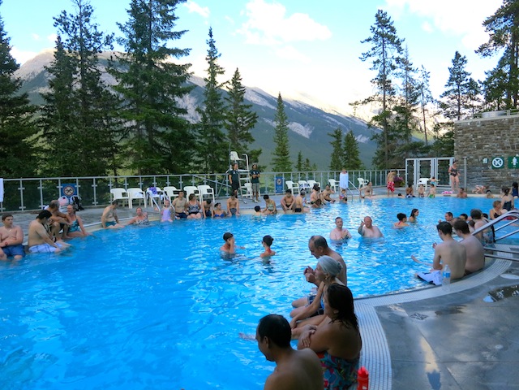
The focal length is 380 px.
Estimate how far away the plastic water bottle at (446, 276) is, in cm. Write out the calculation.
Edges: (446, 264), (446, 285)
Real size ≈ 30.5 cm
Apparent size = 285 − 264 = 21 px
Depth = focal length × real size ÷ apparent size = 380 × 30.5 ÷ 21 = 551.9 cm
